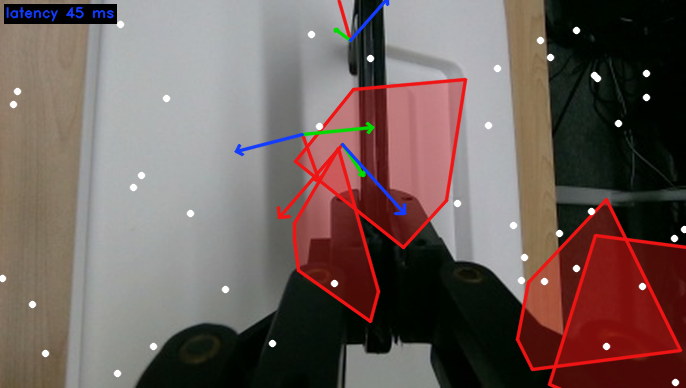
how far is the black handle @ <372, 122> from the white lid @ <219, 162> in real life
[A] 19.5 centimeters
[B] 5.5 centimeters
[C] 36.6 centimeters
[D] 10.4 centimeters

[A]

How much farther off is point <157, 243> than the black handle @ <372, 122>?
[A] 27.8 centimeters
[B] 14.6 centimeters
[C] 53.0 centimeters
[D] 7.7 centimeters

[B]

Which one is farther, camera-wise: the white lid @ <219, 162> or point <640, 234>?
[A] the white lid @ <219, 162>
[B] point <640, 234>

[B]

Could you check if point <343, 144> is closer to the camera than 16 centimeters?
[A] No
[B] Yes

[A]

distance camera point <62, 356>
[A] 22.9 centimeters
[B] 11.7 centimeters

[A]

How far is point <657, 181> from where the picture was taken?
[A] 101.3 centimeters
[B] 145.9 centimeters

[B]

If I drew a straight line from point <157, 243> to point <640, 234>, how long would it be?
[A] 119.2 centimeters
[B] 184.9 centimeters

[B]

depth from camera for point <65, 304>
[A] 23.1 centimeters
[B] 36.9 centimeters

[A]

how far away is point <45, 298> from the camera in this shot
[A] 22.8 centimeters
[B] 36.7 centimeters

[A]

